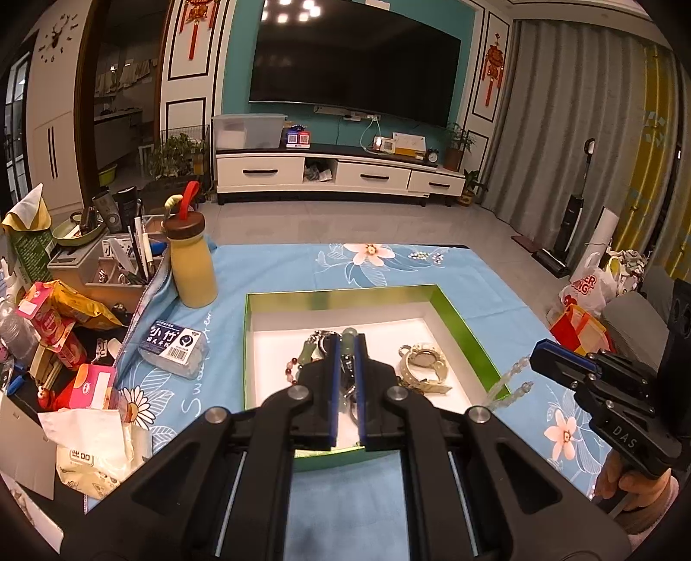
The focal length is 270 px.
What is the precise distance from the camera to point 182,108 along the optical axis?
1.40 m

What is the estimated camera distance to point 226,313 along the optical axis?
1.229ft

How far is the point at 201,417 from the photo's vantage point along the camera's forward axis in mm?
62

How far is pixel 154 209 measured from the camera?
1359mm

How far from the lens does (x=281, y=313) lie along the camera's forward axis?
1.132 feet

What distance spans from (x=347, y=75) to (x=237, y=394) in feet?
6.91

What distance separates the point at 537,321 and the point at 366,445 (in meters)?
0.57

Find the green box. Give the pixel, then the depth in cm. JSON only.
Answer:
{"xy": [471, 341], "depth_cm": 31.1}

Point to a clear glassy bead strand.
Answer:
[520,390]

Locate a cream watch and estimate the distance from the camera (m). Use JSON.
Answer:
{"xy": [421, 363], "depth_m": 0.341}

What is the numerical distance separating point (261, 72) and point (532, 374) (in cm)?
213.5

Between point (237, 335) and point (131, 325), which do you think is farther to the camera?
point (237, 335)

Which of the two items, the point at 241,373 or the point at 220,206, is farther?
the point at 220,206

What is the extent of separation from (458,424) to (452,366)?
31.2cm

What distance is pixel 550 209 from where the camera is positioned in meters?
1.81

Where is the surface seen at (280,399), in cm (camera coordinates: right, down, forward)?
(-2.1, 4.0, 7.6)

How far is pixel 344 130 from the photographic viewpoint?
6.312 ft

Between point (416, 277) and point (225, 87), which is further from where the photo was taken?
point (225, 87)

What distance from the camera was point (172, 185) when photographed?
138.5 centimetres

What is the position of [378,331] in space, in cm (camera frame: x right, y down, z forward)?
(5.0, 8.7, 39.2)
